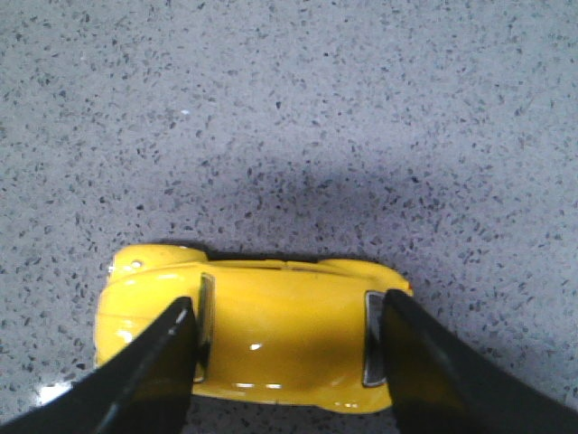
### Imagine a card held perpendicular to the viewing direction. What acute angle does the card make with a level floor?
12°

